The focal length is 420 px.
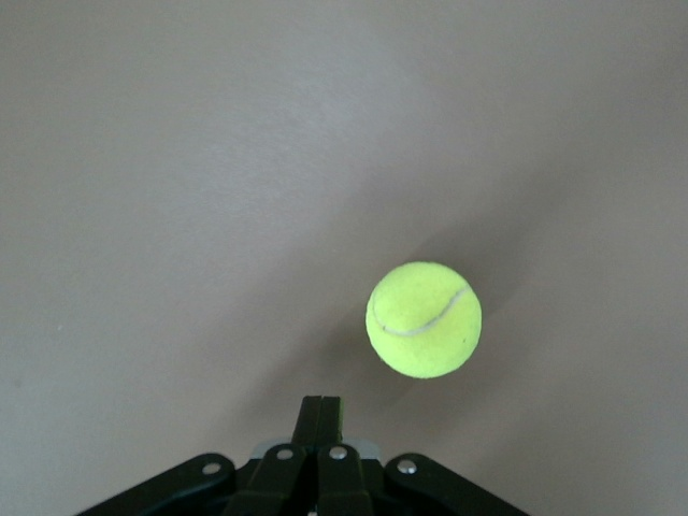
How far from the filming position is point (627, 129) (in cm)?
24.7

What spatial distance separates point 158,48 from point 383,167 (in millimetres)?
144

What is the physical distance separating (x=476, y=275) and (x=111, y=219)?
222 millimetres

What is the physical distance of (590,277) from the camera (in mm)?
260

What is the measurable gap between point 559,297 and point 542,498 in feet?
0.433

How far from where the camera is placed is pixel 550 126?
246 millimetres

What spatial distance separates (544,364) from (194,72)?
0.277 m

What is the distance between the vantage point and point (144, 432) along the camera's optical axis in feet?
0.850

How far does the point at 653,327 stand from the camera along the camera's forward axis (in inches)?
10.23

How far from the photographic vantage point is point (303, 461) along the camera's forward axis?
116mm

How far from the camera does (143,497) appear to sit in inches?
3.86

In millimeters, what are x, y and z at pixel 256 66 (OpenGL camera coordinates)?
(-52, 113, -237)

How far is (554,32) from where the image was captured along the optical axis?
23.9cm

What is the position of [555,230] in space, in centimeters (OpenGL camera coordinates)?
(12.8, 2.0, -25.5)
